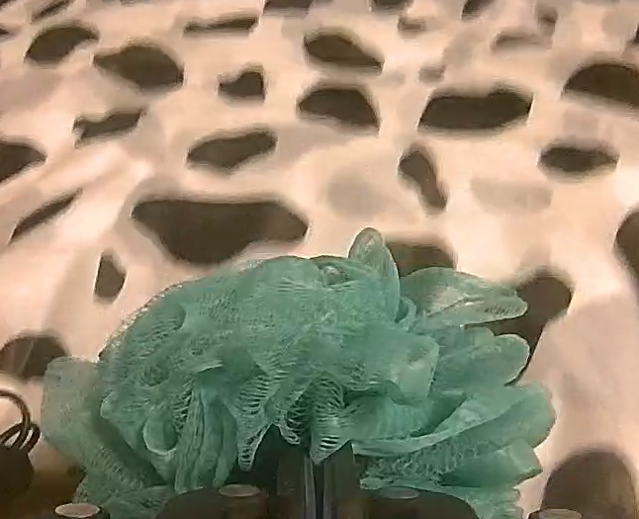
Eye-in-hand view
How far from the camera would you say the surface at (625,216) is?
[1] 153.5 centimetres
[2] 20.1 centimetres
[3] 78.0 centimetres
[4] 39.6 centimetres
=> [4] 39.6 centimetres
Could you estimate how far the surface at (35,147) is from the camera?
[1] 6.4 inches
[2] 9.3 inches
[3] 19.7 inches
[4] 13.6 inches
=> [3] 19.7 inches
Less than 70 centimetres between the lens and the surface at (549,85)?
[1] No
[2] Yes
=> [2] Yes
